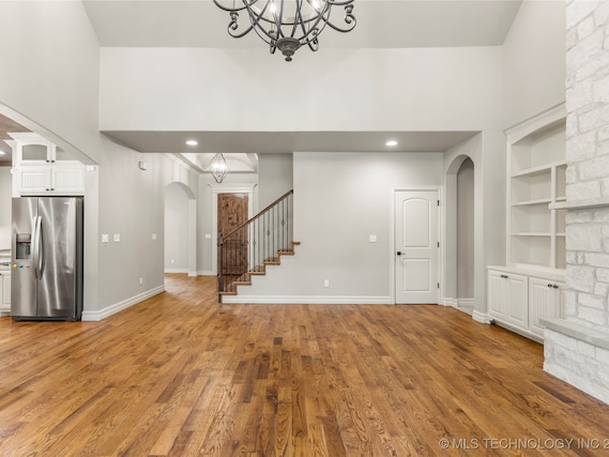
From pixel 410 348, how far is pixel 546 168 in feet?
8.99

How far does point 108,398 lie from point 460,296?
5462 millimetres

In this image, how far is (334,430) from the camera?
6.77ft

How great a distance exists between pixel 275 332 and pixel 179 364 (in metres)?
1.34

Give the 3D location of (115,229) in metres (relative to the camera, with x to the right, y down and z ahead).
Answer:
(-3.00, 0.02, 4.95)

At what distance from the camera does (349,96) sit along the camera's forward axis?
15.3 ft

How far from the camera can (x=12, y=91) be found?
3096 millimetres

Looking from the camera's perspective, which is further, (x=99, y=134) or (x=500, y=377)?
(x=99, y=134)

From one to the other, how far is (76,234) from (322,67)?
4.30m

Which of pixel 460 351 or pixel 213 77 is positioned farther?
pixel 213 77

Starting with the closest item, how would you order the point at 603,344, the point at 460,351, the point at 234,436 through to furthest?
the point at 234,436 < the point at 603,344 < the point at 460,351

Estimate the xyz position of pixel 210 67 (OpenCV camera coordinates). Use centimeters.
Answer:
(-136, -231, 457)

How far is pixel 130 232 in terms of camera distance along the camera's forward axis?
539cm

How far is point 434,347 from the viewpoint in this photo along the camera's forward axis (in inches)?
143

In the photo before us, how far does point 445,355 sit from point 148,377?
114 inches

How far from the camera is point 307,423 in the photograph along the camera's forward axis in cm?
213

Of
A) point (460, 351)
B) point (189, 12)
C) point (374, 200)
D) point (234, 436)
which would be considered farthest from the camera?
point (374, 200)

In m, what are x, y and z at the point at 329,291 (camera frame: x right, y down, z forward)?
(0.43, 1.13, 5.79)

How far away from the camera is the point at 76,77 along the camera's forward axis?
407cm

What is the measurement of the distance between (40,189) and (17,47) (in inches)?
85.0

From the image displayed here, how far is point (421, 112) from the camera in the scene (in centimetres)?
469

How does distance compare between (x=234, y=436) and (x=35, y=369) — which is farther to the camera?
(x=35, y=369)

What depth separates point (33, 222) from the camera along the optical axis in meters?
4.43
